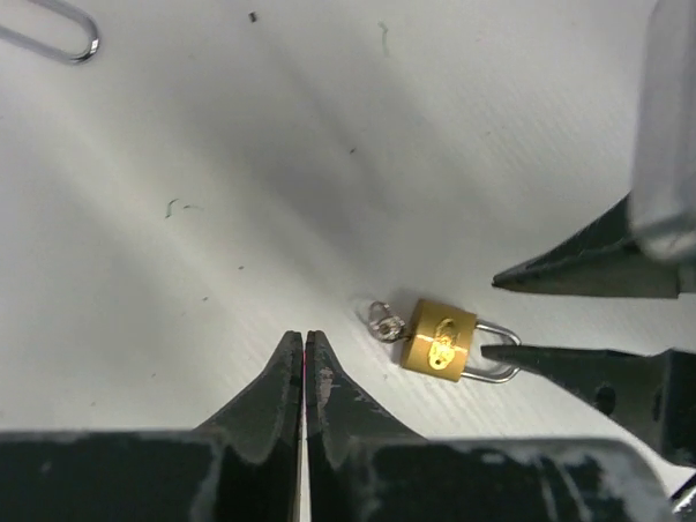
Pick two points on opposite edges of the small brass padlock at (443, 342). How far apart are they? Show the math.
Actual size ~ 3.7 cm
Opposite edges: (435, 376), (452, 306)
Size in the image = sqrt((452 - 435)**2 + (376 - 306)**2) = 72 px
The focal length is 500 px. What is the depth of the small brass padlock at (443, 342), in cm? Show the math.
Distance from the camera = focal length * actual size / size in the image = 500 * 3.7 / 72 = 25.7 cm
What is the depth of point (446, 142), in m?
0.258
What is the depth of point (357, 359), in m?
0.257
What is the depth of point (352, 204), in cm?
25.2
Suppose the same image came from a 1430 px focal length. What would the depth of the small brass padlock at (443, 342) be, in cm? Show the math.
Distance from the camera = focal length * actual size / size in the image = 1430 * 3.7 / 72 = 73.5 cm
